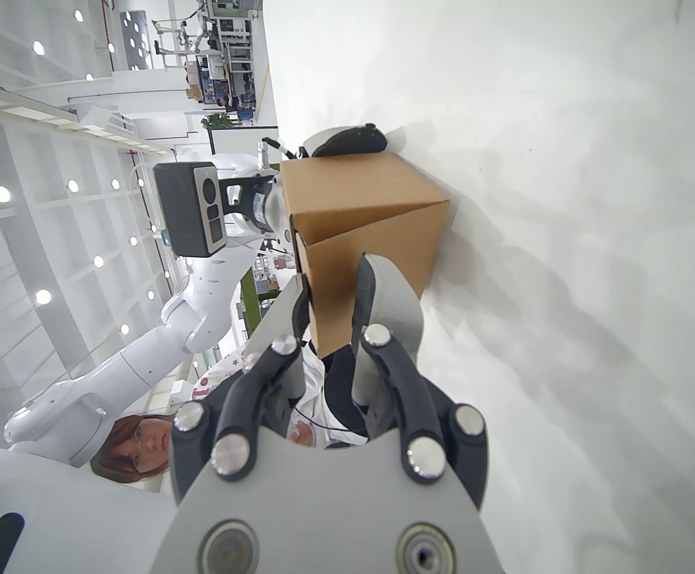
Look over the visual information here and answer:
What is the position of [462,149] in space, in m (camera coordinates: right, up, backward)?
(0.062, 0.063, -0.126)

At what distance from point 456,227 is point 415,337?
0.262 ft

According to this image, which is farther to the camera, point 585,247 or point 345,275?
point 345,275

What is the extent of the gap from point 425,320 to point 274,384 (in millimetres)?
145

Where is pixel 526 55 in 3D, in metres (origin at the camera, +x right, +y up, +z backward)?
(0.069, 0.081, -0.086)

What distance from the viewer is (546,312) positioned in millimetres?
102

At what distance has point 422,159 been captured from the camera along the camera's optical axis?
158 millimetres

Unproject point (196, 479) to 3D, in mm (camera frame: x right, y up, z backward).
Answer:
(-30, -43, -51)

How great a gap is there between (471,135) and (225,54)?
19.952 ft

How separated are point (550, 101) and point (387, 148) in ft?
0.395

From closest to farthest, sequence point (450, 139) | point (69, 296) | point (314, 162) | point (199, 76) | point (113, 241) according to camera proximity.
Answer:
point (450, 139) → point (314, 162) → point (69, 296) → point (199, 76) → point (113, 241)

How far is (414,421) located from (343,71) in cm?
28.1

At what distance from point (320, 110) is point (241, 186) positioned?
0.155m

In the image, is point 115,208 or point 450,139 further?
point 115,208

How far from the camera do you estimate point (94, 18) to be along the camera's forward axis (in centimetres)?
423.0

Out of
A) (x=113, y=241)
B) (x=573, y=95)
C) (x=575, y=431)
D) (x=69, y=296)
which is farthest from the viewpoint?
(x=113, y=241)

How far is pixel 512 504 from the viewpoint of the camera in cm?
14.0

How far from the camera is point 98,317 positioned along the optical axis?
4603 millimetres

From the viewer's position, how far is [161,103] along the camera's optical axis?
4.688m

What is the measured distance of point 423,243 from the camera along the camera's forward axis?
0.141m

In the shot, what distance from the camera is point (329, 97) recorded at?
272 mm

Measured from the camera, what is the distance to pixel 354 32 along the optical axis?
0.650ft

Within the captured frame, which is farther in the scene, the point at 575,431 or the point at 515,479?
the point at 515,479
